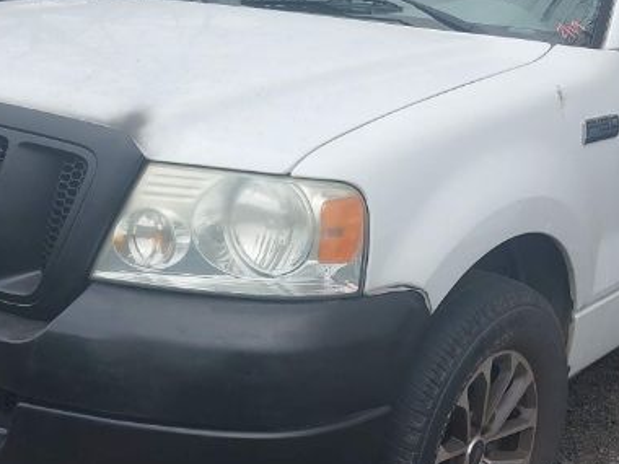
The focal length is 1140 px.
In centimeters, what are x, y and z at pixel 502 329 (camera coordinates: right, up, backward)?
(45, -23, -267)

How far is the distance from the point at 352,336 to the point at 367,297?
0.09 m

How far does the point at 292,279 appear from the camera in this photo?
222 centimetres

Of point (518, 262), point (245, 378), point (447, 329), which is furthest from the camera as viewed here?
point (518, 262)

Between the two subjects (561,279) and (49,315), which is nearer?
(49,315)

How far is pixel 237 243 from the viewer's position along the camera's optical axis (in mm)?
2223

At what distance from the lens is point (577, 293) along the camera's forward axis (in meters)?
3.17

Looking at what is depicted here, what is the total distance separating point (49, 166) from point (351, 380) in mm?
734

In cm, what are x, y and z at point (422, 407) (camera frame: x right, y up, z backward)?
(24, -38, -243)

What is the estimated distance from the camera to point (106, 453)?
2193mm

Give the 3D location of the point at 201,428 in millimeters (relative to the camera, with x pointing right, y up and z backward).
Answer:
(-206, -376, -2159)

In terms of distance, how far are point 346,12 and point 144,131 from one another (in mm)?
1260

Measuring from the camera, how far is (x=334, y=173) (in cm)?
225

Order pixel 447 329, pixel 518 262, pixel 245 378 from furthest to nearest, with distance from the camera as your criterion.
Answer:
pixel 518 262
pixel 447 329
pixel 245 378

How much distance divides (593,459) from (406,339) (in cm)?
180

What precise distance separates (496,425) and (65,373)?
1182mm

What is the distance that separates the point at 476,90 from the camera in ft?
8.91

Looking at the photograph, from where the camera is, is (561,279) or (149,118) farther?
(561,279)

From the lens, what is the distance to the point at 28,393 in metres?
2.22

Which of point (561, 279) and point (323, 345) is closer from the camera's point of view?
point (323, 345)

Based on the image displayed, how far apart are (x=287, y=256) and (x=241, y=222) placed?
0.11 meters

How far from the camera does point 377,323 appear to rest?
2.27 meters

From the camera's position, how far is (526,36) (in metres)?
3.24
